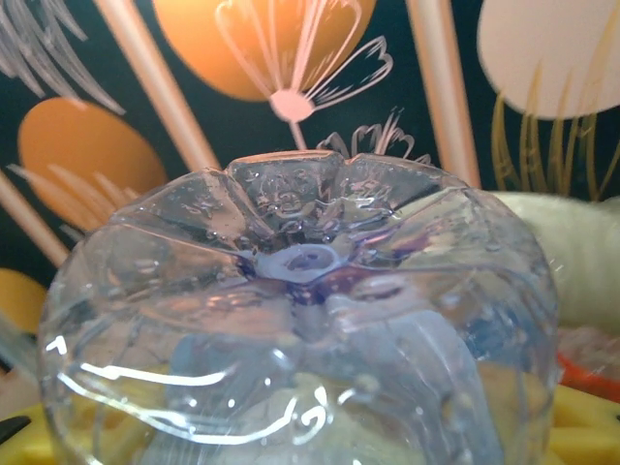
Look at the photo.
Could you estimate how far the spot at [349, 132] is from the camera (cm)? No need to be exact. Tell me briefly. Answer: Looks like 52cm.
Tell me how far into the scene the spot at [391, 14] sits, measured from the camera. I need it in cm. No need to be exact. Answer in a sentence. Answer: It's 44cm away.
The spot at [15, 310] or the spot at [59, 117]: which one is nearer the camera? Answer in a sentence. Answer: That's the spot at [59, 117].
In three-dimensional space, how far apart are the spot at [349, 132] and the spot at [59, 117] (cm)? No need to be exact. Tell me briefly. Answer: Straight line: 42cm.
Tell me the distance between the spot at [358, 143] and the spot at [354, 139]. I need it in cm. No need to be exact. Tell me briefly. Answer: Roughly 1cm in a straight line.
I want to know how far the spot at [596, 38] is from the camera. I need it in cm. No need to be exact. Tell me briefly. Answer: Roughly 43cm.
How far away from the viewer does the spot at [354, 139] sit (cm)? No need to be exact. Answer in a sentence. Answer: That's 53cm.
